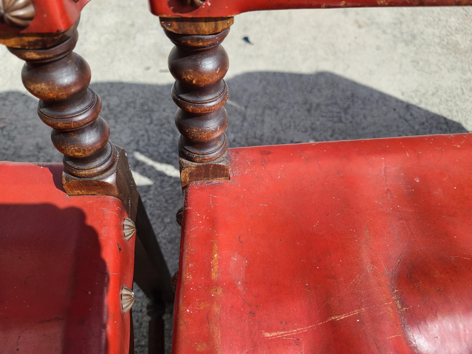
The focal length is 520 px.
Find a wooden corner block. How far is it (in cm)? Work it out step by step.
Pixel: (108, 184)
Endpoints: (62, 180), (137, 187)
Apparent size = √((137 − 62)² + (187 − 180)²) = 75 px
Real size ≈ 6.0 cm
Distance from the camera = focal length × real size / apparent size = 520 × 6.0 / 75 = 41.6 cm
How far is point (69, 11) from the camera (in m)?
0.322
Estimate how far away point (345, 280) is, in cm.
37.7
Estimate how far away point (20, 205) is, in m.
0.409
